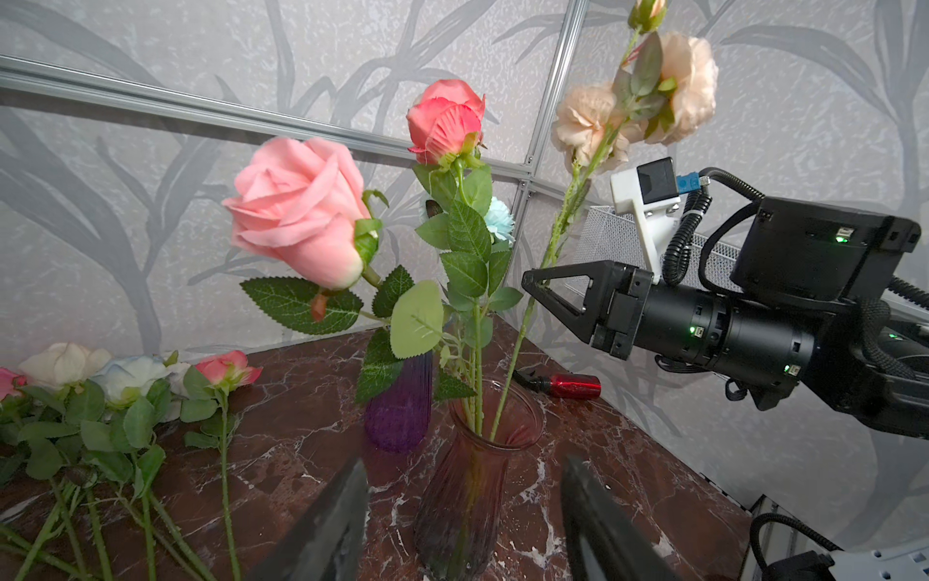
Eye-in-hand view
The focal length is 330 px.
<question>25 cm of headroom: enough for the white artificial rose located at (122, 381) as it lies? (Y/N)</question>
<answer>Y</answer>
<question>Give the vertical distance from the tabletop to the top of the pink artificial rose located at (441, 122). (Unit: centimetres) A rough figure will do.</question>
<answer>about 47 cm</answer>
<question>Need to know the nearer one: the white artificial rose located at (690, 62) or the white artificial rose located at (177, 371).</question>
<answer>the white artificial rose located at (690, 62)</answer>
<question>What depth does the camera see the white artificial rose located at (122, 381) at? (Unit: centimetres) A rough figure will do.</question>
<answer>about 40 cm</answer>
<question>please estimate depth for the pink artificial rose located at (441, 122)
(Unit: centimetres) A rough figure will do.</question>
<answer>about 27 cm</answer>
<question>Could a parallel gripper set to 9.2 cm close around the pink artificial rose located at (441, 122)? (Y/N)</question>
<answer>Y</answer>
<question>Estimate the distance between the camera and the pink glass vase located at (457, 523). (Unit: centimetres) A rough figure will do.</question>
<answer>about 35 cm</answer>
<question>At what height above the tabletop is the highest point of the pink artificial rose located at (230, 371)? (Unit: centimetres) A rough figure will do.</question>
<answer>about 5 cm</answer>
